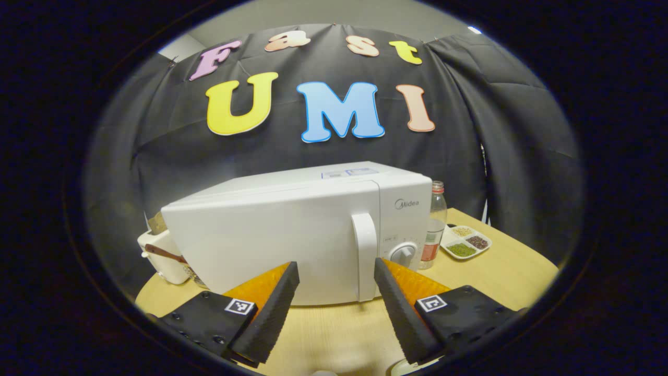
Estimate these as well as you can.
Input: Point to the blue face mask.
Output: I don't see a blue face mask.
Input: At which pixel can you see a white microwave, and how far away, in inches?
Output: column 292, row 235, 7 inches
